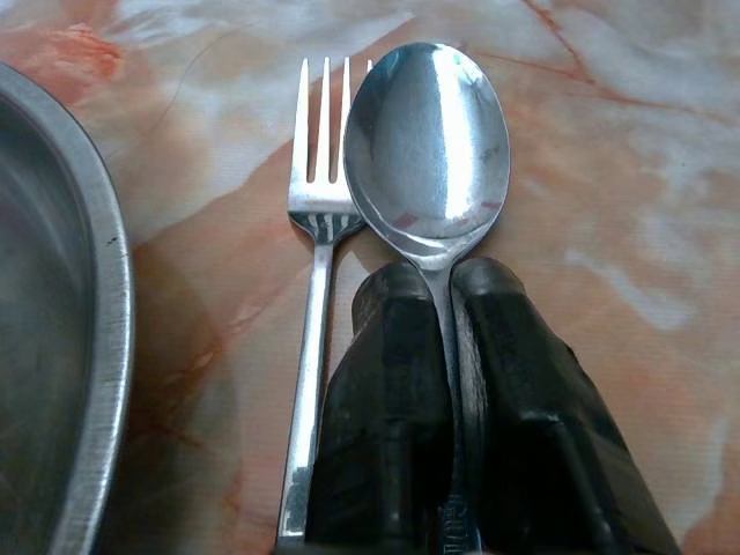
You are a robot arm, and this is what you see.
1. I need the actual distance from pixel (493, 365) to pixel (234, 38), not the on-screen one.
A) 15.2 cm B) 25.3 cm
A) 15.2 cm
2. Q: distance between pixel (667, 397) and pixel (147, 106)?
A) 7.6 cm B) 16.4 cm
B) 16.4 cm
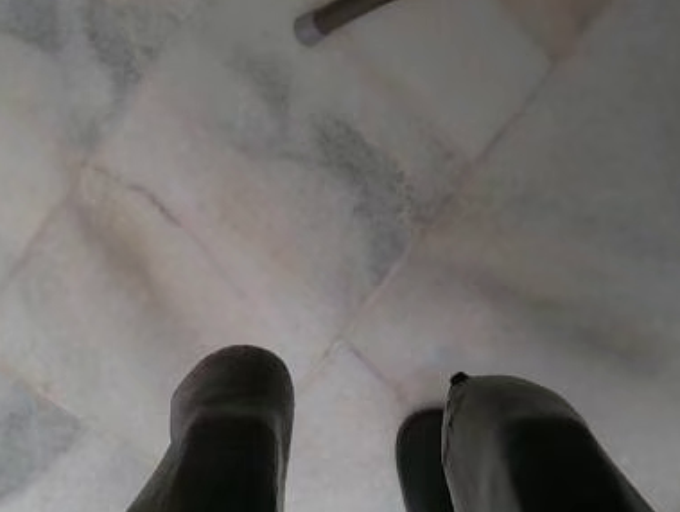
3. I need the actual distance from pixel (661, 333) to pixel (119, 220), not the on-screen one.
A) 49.4 cm B) 23.6 cm
A) 49.4 cm
4. Q: distance between pixel (591, 164) and pixel (621, 360)?
A) 8.7 cm B) 17.3 cm
B) 17.3 cm
